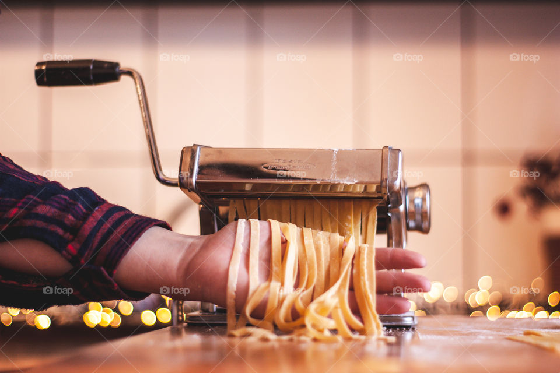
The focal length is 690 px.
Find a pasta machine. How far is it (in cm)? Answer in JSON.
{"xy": [268, 176], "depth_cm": 52.5}
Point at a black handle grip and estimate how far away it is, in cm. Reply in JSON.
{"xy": [76, 72], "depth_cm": 63.3}
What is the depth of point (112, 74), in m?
0.644
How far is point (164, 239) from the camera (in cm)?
52.3
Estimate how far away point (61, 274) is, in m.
0.499
